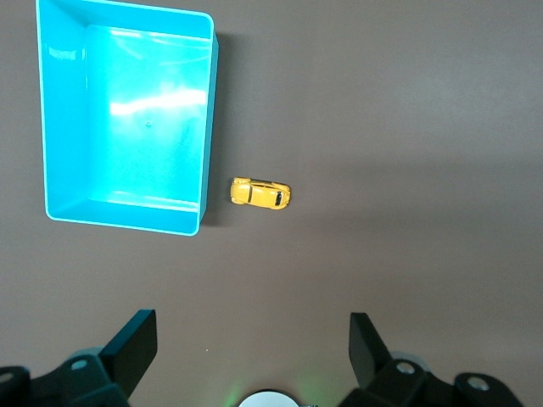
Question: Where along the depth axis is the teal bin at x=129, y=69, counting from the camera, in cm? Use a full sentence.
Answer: The camera sees the teal bin at x=129, y=69 at a depth of 55.3 centimeters.

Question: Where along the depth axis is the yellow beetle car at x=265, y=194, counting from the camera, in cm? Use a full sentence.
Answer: The camera sees the yellow beetle car at x=265, y=194 at a depth of 56.9 centimeters.

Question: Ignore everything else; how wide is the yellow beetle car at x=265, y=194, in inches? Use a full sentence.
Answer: Side to side, the width of the yellow beetle car at x=265, y=194 is about 1.7 inches.

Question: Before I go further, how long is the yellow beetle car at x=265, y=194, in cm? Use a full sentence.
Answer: Measured along its longest side, the yellow beetle car at x=265, y=194 is about 10.3 centimeters.

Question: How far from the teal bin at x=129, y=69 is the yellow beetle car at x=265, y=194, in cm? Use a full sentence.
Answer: In the real scene, the yellow beetle car at x=265, y=194 and the teal bin at x=129, y=69 are separated by 31.2 centimeters, point to point.

